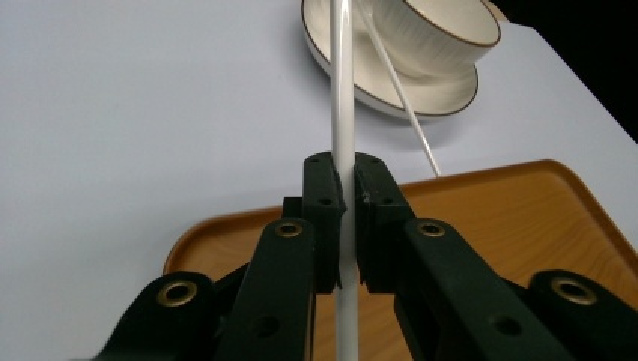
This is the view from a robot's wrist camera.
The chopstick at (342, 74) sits 0.103 metres from the camera.
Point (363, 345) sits 0.180 metres from the camera.
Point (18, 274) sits 0.146 metres from the camera.
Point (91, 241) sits 0.162 metres from the camera.
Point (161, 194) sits 0.185 metres from the camera.
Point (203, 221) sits 0.173 metres from the camera.
